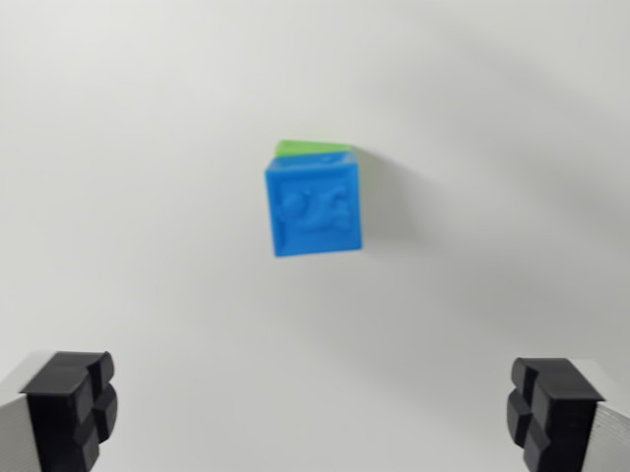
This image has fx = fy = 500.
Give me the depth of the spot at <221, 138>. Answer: approximately 38.0 cm
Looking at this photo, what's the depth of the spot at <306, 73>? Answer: approximately 36.8 cm
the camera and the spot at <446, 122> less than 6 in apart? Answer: no
